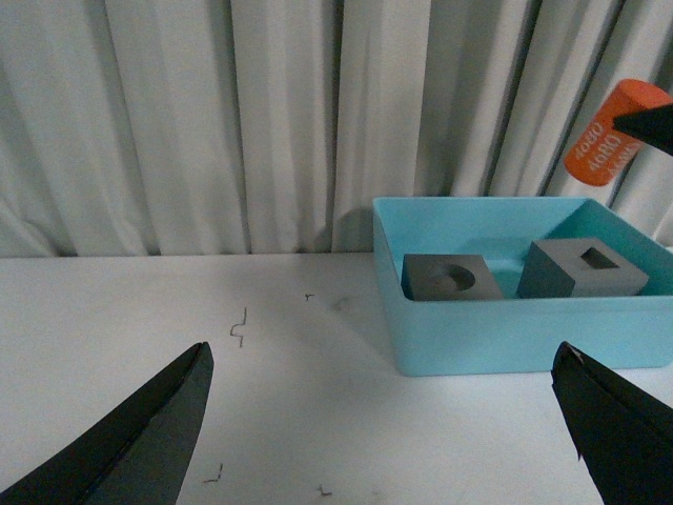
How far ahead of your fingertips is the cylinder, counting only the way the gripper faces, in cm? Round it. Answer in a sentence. The forward distance from the fingertips along the gripper's pointing direction to the cylinder is 21 centimeters.
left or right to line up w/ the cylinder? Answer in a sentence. The cylinder lies to the gripper's right.
